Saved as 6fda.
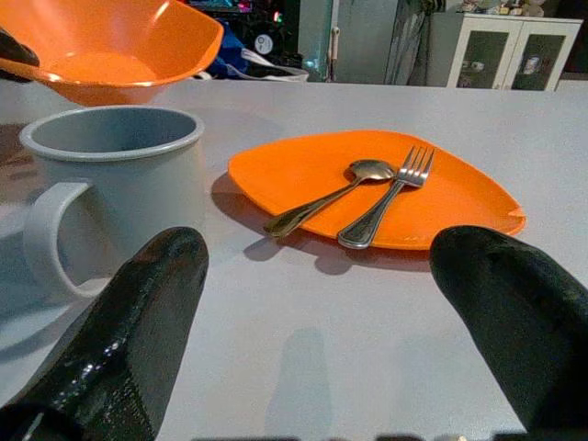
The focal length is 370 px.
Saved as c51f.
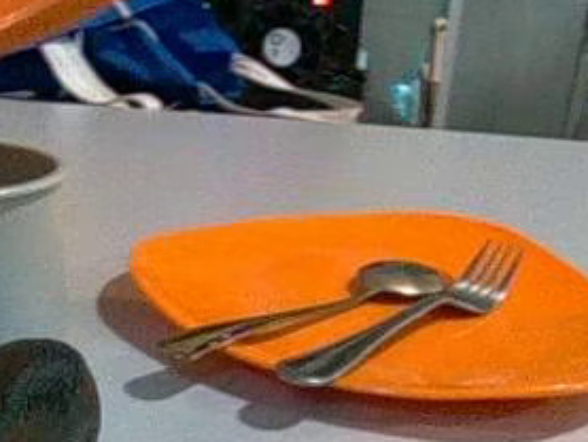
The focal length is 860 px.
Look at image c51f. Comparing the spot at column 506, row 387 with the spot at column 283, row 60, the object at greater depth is the spot at column 283, row 60.
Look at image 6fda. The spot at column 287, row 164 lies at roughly 34 cm from the camera.
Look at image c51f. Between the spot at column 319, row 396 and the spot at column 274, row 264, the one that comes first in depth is the spot at column 319, row 396.
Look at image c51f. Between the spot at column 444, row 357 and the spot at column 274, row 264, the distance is 12 cm.
